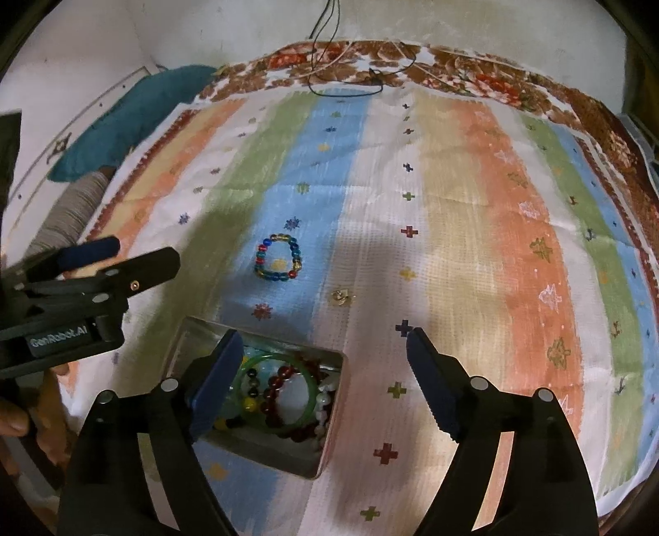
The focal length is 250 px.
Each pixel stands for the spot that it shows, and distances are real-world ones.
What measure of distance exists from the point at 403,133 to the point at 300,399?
0.424 metres

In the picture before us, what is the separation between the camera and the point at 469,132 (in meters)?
0.380

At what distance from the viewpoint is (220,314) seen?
25.5cm

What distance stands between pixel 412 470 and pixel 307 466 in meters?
0.086

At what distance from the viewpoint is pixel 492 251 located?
251 mm

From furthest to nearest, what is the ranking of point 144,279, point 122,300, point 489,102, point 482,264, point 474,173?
1. point 489,102
2. point 474,173
3. point 482,264
4. point 144,279
5. point 122,300

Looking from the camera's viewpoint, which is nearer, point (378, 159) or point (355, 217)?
point (355, 217)

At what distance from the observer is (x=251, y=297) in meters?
0.264

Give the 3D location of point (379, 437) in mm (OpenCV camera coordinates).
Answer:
(42, 139, 174)

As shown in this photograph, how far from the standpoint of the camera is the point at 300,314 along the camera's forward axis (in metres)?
0.247

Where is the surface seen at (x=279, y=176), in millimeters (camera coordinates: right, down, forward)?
(-75, -140, 361)

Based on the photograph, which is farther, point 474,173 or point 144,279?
point 474,173

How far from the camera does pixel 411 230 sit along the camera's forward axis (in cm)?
27.8

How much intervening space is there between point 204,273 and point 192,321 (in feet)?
0.353

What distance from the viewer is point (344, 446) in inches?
6.83

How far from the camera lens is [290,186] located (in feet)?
1.126

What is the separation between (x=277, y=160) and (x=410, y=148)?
0.702 feet

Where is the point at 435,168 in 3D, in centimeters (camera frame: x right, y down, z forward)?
(15.5, -14.7, 32.7)

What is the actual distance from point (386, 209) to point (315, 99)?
15.52 inches

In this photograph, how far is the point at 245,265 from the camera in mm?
287

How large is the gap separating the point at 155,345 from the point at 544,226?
0.530 metres

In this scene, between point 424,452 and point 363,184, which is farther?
point 363,184

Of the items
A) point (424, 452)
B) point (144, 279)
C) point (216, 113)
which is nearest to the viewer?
point (144, 279)
